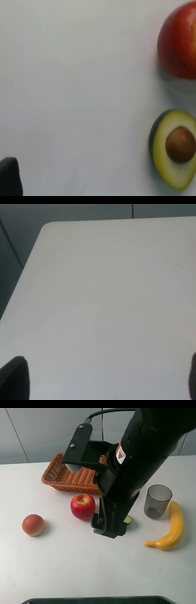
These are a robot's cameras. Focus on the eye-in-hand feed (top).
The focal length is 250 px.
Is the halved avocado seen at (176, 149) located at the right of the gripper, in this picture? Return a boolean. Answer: true
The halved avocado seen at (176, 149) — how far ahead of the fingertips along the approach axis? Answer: It's 4in.
